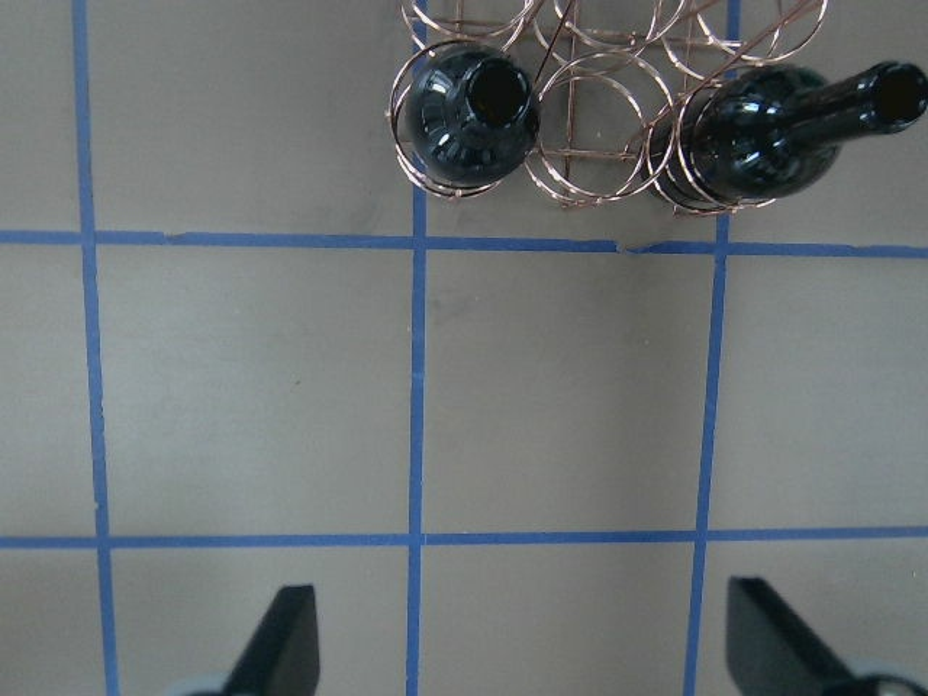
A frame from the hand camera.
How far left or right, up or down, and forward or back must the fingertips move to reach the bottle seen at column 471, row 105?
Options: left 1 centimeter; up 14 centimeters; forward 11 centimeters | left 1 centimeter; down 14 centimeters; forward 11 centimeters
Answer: left 1 centimeter; up 14 centimeters; forward 11 centimeters
